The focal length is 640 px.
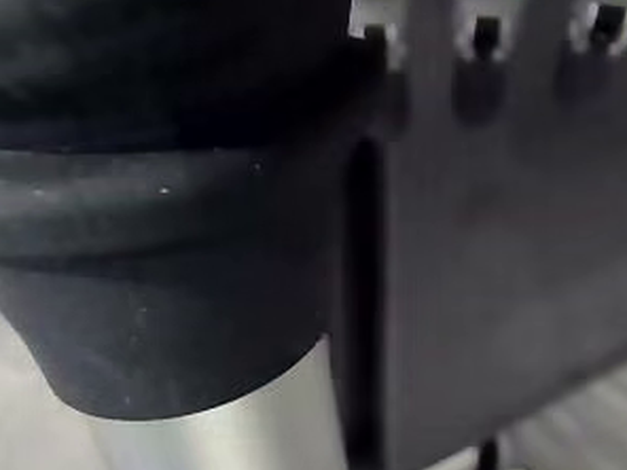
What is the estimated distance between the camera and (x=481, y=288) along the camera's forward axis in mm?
365

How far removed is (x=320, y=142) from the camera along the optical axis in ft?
0.22

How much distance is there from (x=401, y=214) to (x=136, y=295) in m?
0.26

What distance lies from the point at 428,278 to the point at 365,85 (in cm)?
28.0

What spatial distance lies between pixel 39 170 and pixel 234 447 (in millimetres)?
38

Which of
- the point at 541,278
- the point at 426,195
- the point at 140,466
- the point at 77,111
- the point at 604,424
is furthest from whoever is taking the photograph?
the point at 604,424

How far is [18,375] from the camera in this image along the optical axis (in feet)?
0.86

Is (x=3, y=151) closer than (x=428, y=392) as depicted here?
Yes

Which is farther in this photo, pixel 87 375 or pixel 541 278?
pixel 541 278

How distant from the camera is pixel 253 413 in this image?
3.06 inches

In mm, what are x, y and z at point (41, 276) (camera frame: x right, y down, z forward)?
(-25, 4, 68)

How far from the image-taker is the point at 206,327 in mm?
71

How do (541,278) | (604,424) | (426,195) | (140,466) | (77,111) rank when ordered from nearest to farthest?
(77,111), (140,466), (426,195), (541,278), (604,424)

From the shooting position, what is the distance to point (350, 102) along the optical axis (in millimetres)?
69

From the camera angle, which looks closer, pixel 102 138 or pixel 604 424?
pixel 102 138

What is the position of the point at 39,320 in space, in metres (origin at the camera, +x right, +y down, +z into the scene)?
(-0.027, 0.008, 0.072)

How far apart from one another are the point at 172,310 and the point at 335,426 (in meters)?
0.03

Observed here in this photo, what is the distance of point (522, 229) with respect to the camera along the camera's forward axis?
14.30 inches

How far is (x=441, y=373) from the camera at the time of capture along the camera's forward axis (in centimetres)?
37.3

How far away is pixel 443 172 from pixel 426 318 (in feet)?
0.28

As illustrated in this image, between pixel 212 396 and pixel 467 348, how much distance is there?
32.2 centimetres

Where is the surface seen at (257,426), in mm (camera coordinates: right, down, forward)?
(-6, 22, 78)

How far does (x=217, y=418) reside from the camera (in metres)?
0.08
